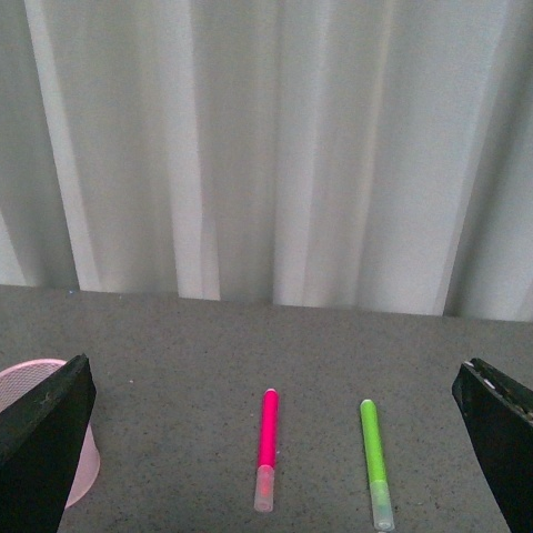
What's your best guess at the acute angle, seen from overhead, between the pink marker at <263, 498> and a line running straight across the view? Approx. 87 degrees.
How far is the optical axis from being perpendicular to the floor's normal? Approx. 29 degrees.
